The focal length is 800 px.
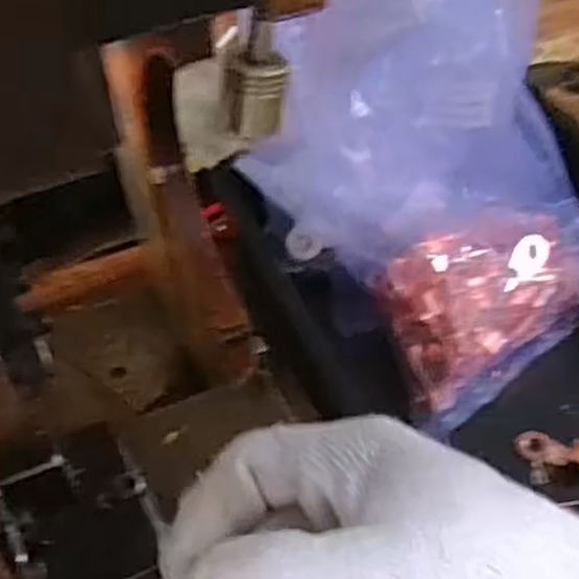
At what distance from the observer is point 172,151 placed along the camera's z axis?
1.254ft

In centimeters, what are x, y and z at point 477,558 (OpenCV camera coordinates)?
(5.1, 7.3, 21.0)

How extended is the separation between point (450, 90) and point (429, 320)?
5.52 inches

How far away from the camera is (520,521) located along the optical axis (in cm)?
21.9

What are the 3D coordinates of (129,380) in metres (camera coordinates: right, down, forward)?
(-0.095, 0.055, 0.478)

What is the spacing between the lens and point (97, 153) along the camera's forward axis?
20.5 cm

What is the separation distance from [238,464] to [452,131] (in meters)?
0.307

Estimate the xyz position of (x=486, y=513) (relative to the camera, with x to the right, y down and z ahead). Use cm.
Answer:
(5.6, 6.3, 21.9)

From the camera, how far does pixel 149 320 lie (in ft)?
1.680

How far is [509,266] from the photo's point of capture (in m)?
0.464

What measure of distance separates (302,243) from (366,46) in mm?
122

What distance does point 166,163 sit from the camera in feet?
1.260

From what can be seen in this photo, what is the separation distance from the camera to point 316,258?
1.741ft

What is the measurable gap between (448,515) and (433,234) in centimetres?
30.9

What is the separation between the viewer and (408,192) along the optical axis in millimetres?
504

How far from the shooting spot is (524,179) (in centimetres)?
49.6

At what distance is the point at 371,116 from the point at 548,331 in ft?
0.550
